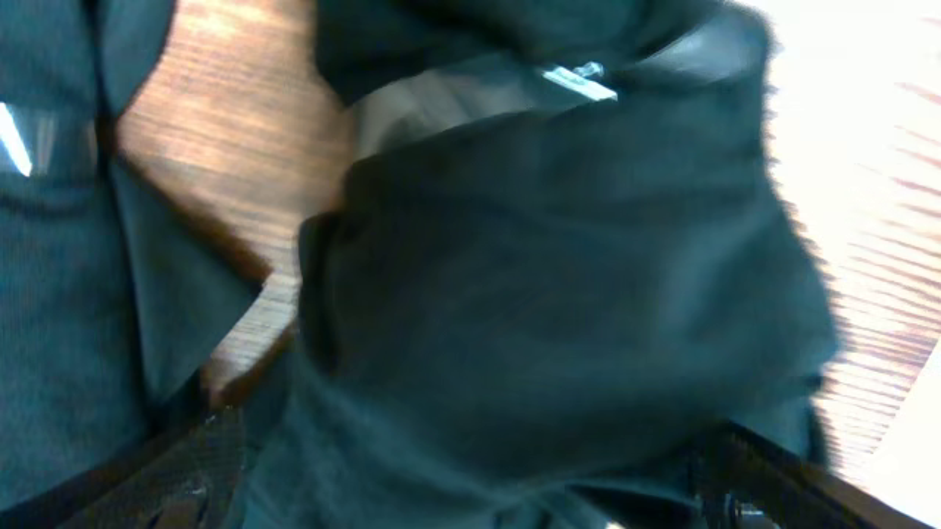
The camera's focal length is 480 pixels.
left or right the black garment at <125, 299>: Left.
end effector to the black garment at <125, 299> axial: 3.0 cm.
